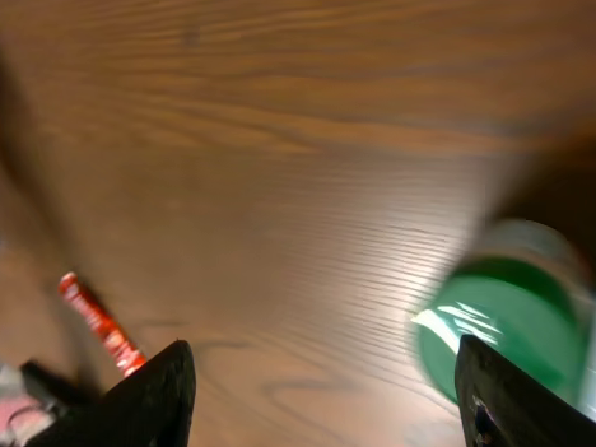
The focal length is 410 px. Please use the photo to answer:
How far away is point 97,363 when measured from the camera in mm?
585

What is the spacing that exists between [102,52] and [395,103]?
0.953ft

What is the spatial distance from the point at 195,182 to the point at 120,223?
5.39 inches

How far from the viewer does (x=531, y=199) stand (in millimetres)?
213

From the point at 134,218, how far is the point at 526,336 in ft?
1.246

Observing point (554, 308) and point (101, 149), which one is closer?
point (554, 308)

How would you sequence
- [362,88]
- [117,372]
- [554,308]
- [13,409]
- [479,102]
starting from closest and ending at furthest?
1. [554,308]
2. [479,102]
3. [362,88]
4. [117,372]
5. [13,409]

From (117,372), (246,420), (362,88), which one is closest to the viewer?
(362,88)

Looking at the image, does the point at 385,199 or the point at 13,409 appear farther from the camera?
the point at 13,409

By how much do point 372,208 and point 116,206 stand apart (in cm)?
29.7

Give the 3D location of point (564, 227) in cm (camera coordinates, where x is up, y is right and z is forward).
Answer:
(-0.2, 13.9, 20.7)

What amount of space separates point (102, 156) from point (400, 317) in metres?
0.338

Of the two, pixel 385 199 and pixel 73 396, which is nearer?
pixel 385 199

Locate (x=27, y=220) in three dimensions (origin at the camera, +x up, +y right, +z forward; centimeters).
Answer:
(0.3, -37.1, 58.2)

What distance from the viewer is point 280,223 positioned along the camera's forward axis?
12.54 inches

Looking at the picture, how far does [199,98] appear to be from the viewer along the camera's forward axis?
33.1 cm

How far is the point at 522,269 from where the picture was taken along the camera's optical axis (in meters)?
0.158

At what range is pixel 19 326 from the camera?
0.725 m

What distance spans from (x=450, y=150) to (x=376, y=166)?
0.047 m

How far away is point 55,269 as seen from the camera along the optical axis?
1.890 feet

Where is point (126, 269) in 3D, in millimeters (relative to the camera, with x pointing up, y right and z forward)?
(-51, -190, 469)

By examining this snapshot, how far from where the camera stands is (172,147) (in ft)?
1.199

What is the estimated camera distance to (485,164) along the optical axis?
0.727 feet
